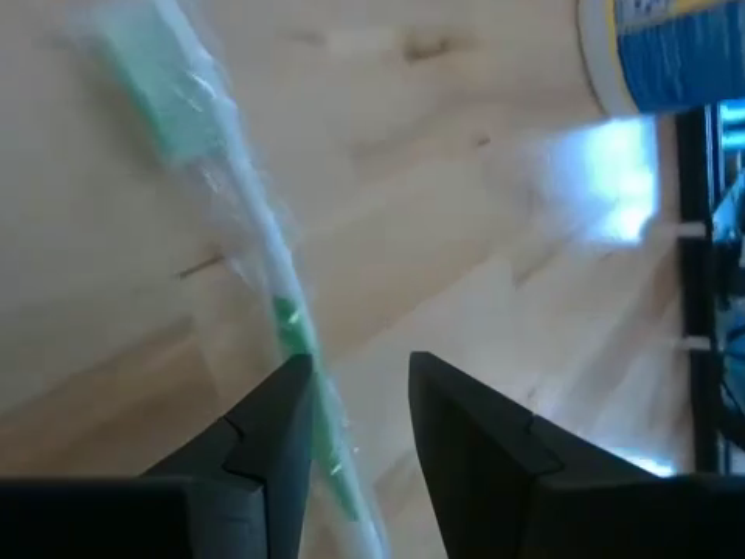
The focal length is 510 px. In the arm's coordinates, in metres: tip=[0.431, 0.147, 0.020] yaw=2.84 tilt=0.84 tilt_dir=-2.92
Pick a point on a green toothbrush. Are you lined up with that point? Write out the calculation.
Green toothbrush: pixel (200, 142)
Spot straight below the gripper: (283, 361)
Offset right in the picture ≈ -0.026 m
Offset up in the picture ≈ 0.051 m
Picture right, in the arm's axes = (cos(yaw), sin(yaw)) = (cos(2.84), sin(2.84)) = (-0.955, 0.297)
Picture up, in the arm's axes = (-sin(yaw), cos(yaw)) = (-0.297, -0.955)
Move = offset right × picture right + offset up × picture up = -0.026 × (-0.955, 0.297) + 0.051 × (-0.297, -0.955) = (0.010, -0.056) m
Goal = tip + move = (0.431, 0.147) + (0.010, -0.056) = (0.441, 0.091) m
Distance to move = √(0.010² + (-0.056)²) = 0.057 m
Lined up (within 0.02 m)? 0.057 ≥ 0.02, so no
